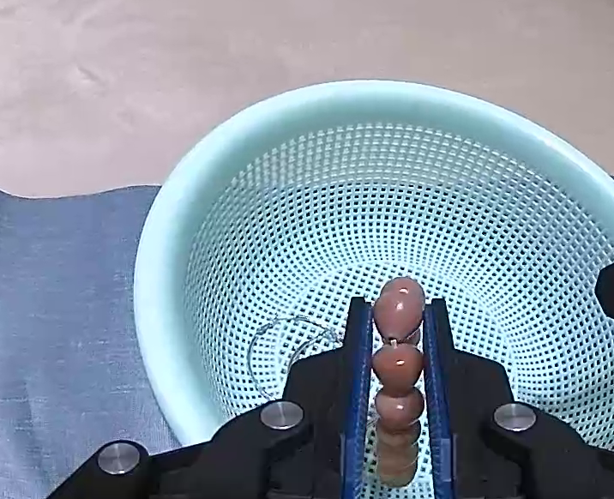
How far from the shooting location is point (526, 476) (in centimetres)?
6.8

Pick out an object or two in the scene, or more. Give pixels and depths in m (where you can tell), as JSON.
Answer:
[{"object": "thin chain", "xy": [283, 337]}, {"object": "mint perforated basket", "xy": [394, 93], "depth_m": 0.229}, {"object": "brown bead bracelet", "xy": [399, 367]}]

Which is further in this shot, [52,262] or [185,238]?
[52,262]

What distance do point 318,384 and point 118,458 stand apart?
0.038 metres

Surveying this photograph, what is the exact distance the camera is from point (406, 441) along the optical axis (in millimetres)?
128

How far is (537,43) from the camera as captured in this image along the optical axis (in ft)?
1.366

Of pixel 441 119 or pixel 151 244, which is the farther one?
pixel 441 119

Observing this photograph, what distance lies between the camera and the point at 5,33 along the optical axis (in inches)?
14.09

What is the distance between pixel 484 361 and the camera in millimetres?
94

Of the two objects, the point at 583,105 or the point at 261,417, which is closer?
the point at 261,417

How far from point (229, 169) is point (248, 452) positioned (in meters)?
0.138

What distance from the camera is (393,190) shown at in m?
0.258

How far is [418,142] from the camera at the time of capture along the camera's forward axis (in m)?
0.242

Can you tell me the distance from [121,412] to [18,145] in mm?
179

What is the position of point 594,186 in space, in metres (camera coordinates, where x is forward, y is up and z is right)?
(0.213, 0.026, 0.129)

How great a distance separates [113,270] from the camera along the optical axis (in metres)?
0.243

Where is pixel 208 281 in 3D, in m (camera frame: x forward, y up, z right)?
(0.200, -0.013, -0.038)

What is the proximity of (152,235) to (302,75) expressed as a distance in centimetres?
22.0
